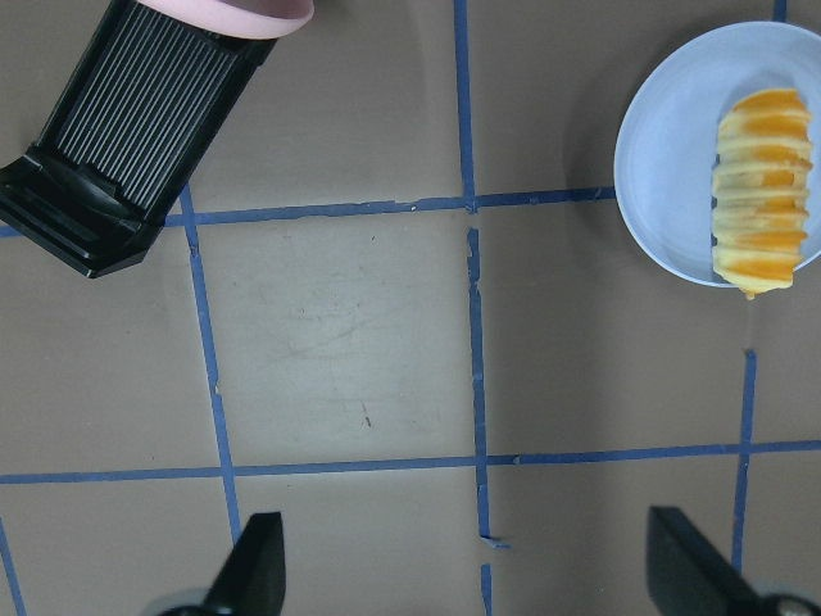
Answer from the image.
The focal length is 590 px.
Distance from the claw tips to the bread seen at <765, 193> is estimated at 0.396 m.
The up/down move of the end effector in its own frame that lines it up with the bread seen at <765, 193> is 0.112 m up.
